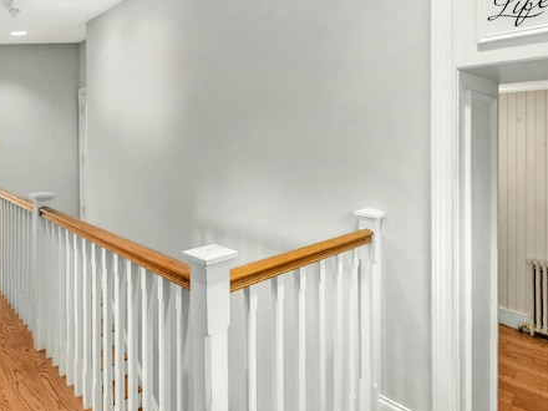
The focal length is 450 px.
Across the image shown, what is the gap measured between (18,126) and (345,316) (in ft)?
17.3

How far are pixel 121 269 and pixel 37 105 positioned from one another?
492cm

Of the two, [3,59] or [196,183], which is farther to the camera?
[3,59]

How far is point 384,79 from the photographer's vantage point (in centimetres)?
215

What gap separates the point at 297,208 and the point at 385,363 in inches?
36.4

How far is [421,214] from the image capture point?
203 cm

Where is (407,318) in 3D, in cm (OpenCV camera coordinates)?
(61, 52, 211)

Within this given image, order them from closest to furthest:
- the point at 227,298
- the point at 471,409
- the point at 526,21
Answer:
the point at 227,298 < the point at 526,21 < the point at 471,409

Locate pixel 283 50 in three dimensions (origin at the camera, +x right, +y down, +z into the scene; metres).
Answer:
(0.05, -0.89, 2.61)

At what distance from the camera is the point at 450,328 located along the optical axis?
1.93m

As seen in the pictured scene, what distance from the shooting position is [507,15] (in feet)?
5.58

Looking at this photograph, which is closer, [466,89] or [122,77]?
[466,89]

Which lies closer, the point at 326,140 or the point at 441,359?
the point at 441,359

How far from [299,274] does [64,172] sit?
209 inches

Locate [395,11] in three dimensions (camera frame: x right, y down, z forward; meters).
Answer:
(0.55, -0.88, 2.09)

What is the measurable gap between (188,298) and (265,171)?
1.43 metres

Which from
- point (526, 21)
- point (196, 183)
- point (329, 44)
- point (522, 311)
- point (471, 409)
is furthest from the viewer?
point (522, 311)

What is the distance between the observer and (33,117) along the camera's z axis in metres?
5.74

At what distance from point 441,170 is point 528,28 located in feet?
1.91

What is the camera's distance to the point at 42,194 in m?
2.49

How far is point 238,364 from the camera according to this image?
2.96 m

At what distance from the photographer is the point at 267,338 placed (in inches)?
111

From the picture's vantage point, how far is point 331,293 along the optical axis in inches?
91.0
